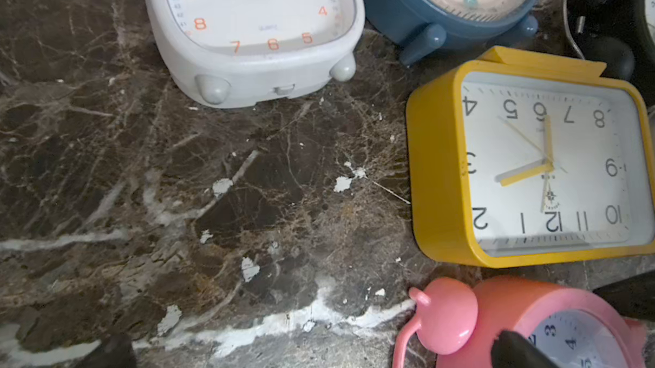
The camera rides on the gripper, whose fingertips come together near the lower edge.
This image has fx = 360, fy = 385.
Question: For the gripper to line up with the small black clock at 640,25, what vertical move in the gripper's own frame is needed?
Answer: 5.0cm up

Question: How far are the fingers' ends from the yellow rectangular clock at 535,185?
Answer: around 16.6cm

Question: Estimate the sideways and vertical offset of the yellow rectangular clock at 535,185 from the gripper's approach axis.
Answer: 12.4cm right; 2.0cm down

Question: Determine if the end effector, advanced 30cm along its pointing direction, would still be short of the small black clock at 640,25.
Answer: no

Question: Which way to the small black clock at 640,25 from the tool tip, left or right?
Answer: right

